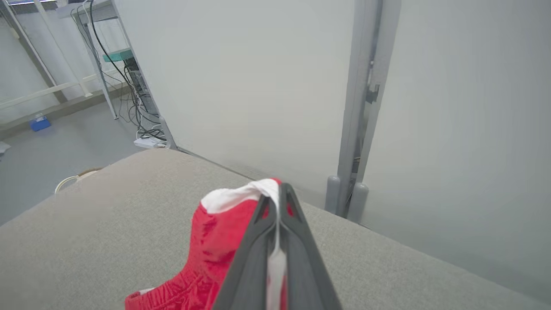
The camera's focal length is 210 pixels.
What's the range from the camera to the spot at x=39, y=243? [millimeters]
Around 317 mm.
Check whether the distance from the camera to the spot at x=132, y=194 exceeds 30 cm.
Yep.
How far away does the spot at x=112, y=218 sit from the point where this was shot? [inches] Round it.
Around 14 in.
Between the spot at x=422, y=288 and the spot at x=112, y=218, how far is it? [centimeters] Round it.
Around 46 cm.
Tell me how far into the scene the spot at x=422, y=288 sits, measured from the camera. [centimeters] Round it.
Around 24 cm.
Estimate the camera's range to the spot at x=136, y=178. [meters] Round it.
Around 0.44 m.
